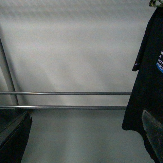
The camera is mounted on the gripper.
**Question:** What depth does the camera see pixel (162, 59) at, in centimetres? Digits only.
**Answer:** 63

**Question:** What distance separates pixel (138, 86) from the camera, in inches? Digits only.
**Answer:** 30

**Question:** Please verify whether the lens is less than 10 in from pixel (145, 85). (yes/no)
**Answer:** No

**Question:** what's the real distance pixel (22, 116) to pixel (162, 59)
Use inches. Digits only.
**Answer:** 27

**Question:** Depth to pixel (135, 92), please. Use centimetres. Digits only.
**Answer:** 78

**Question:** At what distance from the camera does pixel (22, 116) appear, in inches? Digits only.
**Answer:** 3

